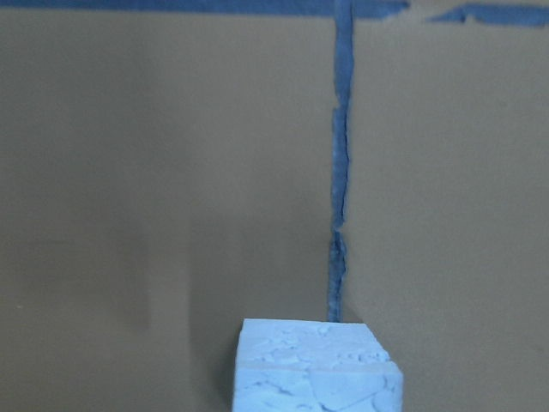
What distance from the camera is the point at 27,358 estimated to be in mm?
202

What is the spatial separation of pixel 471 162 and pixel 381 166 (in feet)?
0.150

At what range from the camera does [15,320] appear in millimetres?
200

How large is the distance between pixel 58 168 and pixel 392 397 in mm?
181

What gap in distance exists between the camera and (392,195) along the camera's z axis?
0.660 ft

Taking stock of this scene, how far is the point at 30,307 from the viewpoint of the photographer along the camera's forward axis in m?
0.200

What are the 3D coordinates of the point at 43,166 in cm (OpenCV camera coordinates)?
(-11.3, -2.1, 19.5)

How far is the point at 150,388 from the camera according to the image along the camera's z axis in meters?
0.205

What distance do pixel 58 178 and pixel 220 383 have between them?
13.1 cm

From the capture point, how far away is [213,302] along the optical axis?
0.203 m

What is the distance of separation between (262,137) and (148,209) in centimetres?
6.7

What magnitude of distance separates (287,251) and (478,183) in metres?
0.102

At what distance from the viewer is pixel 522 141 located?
0.201 meters

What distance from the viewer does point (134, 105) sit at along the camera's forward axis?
194 mm

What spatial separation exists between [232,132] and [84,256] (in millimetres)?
96

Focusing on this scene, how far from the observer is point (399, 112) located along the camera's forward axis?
198mm

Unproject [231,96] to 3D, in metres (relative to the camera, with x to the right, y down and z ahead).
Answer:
(-0.021, -0.055, 0.195)

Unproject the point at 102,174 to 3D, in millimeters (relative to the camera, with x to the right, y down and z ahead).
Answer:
(-85, -17, 196)
